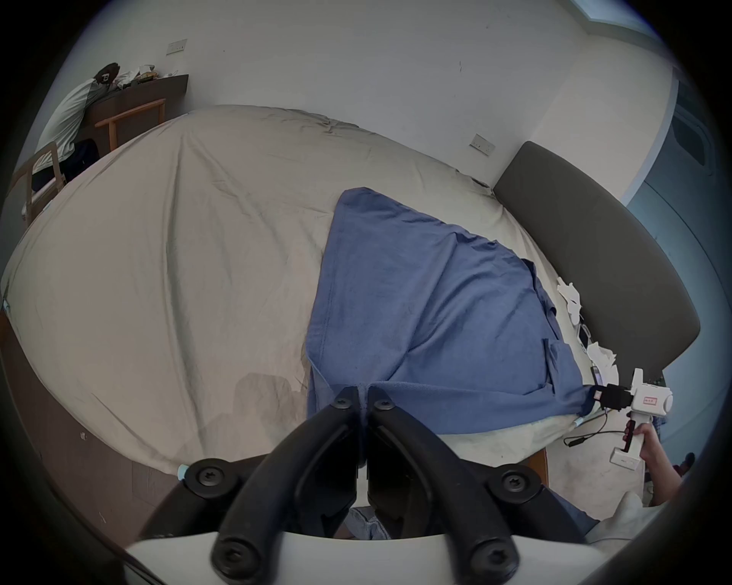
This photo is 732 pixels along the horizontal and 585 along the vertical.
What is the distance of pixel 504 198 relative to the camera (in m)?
1.17

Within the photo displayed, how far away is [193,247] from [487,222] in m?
0.87

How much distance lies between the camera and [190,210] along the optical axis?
25.9cm

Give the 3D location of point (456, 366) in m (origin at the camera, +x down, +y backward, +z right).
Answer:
(0.097, -0.262, 0.119)

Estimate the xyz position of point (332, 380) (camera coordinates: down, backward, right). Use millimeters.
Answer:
(82, -193, -32)

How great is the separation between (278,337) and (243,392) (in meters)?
0.07

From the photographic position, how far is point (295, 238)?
0.30m

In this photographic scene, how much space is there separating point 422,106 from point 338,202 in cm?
114.0

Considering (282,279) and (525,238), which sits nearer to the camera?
(282,279)

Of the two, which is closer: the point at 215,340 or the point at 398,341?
the point at 215,340

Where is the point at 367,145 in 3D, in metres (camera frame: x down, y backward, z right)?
(-0.639, -0.795, 0.006)

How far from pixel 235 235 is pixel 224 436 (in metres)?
0.25

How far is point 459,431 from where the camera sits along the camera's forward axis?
192mm

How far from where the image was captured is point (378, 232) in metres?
0.38

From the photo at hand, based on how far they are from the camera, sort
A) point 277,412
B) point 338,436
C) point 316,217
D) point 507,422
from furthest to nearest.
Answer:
point 316,217 > point 507,422 > point 277,412 > point 338,436

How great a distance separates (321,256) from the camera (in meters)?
0.30

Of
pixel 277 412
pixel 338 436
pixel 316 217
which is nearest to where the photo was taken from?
pixel 338 436

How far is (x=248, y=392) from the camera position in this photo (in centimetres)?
16.8

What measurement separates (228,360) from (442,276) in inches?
13.57

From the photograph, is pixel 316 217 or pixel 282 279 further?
pixel 316 217

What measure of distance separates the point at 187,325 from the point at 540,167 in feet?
5.26

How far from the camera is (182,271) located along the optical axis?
20.4 cm

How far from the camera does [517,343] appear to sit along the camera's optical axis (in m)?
0.34
